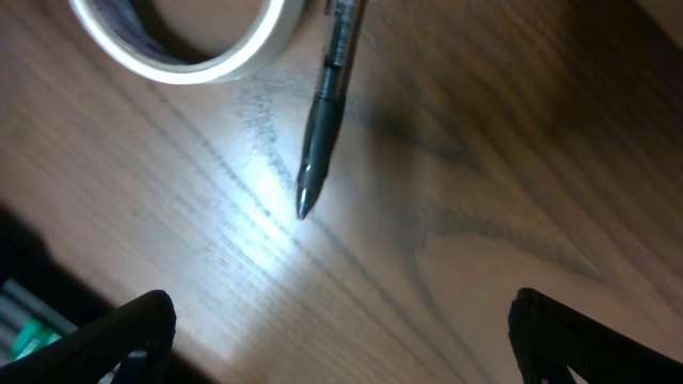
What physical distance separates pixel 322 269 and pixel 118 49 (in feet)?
0.428

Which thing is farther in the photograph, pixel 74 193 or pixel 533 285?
pixel 74 193

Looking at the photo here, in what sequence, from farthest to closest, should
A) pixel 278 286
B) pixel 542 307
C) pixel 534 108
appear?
pixel 278 286, pixel 534 108, pixel 542 307

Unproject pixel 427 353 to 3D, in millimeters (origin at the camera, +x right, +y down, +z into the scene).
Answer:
(47, 87, 184)

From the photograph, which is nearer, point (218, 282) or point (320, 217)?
point (320, 217)

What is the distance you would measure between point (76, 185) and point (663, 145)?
0.275 metres

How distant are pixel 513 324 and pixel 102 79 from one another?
19.6cm

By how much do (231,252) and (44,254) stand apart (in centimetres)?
11.8

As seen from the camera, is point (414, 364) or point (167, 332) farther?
point (414, 364)

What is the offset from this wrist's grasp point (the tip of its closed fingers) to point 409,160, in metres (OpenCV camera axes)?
(0.032, -0.048, 0.059)

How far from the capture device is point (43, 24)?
0.159 m

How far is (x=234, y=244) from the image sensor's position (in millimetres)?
181

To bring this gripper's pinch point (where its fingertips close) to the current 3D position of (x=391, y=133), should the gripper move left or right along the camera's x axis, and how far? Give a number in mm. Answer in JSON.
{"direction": "right", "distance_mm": 23}

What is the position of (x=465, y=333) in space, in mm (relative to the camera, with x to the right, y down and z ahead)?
(65, 73, 176)

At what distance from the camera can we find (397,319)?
180 mm

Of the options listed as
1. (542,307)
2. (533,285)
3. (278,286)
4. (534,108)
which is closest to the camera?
(542,307)

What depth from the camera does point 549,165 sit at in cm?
14.6

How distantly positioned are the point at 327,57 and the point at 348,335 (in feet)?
0.464

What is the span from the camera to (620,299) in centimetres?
15.9

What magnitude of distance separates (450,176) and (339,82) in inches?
2.49

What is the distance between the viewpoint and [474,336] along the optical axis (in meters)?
0.176

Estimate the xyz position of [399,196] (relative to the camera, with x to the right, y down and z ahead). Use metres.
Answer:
(0.028, 0.003, 0.159)

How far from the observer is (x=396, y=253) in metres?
0.168

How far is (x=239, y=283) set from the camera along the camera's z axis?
18.8 centimetres

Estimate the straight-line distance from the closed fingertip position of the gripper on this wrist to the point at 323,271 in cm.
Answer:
8.3

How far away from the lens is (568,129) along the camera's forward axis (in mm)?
140

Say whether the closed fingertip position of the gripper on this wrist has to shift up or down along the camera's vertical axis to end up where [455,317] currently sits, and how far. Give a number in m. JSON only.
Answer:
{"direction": "down", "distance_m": 0.029}
